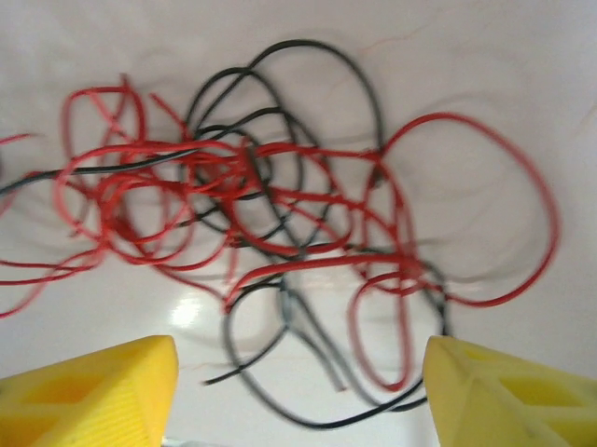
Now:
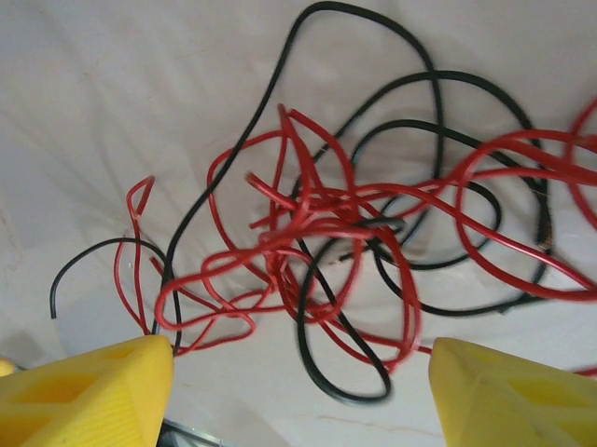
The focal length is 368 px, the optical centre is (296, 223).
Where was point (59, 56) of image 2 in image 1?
out of view
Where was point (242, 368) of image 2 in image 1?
[73, 336]
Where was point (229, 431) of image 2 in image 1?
hidden
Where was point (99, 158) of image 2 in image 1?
out of view
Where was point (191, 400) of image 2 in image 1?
hidden
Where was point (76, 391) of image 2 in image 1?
on the gripper
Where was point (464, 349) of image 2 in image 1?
on the gripper
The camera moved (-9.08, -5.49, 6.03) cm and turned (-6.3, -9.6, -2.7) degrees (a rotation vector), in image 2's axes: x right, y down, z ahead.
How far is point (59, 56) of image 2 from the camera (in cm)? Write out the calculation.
Same point in image 1: out of view, so can't triangulate
Depth ≈ 23.0 cm
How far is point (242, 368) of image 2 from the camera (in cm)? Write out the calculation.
Same point in image 1: (73, 336)
Lens distortion: small
Without the rotation = (73, 336) rotated by (6.3, 9.6, 2.7) degrees = (151, 278)
Disparity in x = 151 - 242 = -91 px
Pixels from centre = 151 - 296 = -145 px
Depth = (focal length · move right - pixels from centre · move ahead) / disparity = (368 · (-9.08) - (-145) · 6.03) / (-91) = (-3341.44 - (-874.35)) / (-91) = -2467.09 / (-91) = 27.1 cm
